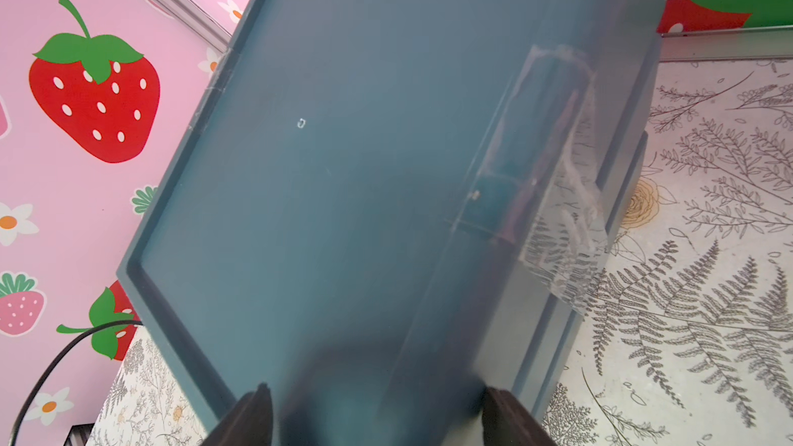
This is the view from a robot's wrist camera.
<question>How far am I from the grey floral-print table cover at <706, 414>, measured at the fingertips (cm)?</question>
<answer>Roughly 23.7 cm.</answer>
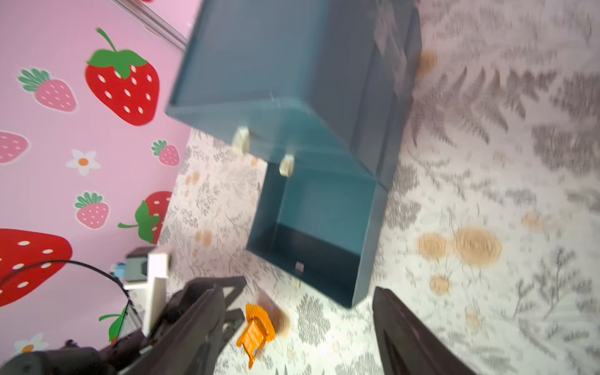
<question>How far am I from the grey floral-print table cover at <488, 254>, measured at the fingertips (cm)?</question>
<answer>Roughly 24.0 cm.</answer>
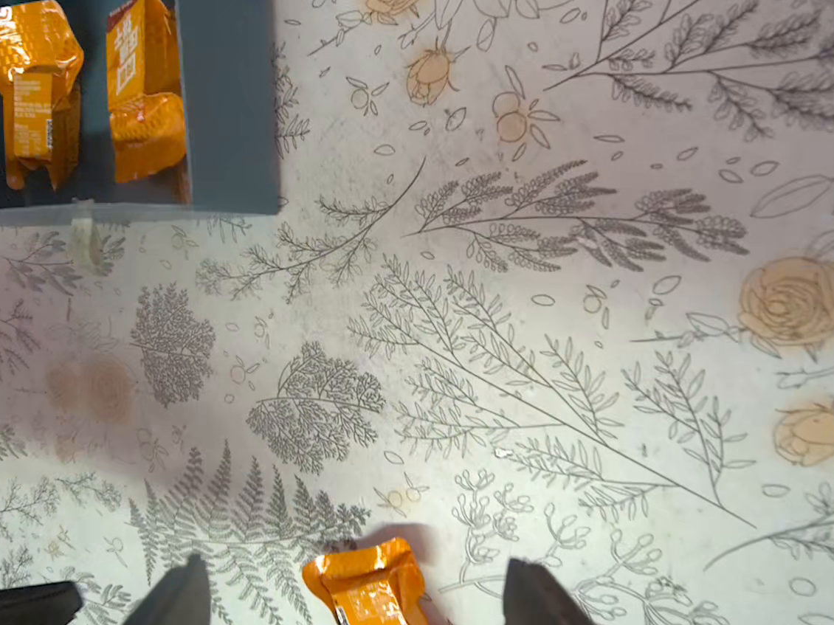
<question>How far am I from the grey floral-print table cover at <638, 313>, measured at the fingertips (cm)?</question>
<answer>Roughly 13.9 cm.</answer>
